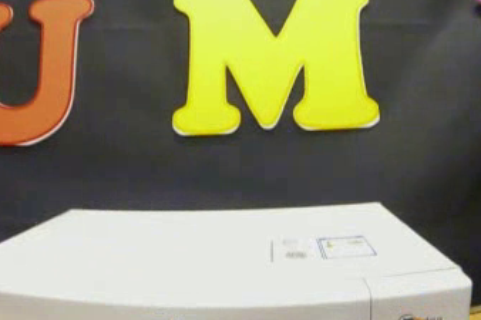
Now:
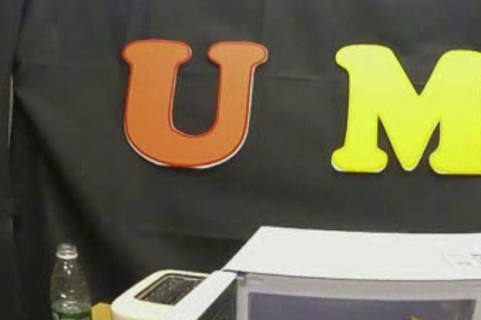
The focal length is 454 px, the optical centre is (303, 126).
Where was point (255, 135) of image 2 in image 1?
[83, 100]
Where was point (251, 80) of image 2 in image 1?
[76, 36]
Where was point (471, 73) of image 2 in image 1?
[341, 6]
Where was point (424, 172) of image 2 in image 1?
[289, 130]
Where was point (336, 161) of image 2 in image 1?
[179, 123]
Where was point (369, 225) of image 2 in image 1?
[224, 200]
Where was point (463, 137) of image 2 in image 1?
[334, 83]
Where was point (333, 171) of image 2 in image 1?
[176, 136]
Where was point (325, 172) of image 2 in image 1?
[167, 138]
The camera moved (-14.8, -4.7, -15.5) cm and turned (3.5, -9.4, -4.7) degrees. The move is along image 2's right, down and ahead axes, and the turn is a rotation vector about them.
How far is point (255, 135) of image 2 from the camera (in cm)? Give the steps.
Match in image 1: (83, 100)
Lens distortion: too large to triangulate
Depth ≈ 88.0 cm
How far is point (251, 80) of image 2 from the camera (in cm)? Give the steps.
Match in image 1: (76, 36)
Lens distortion: too large to triangulate
Depth ≈ 89.5 cm
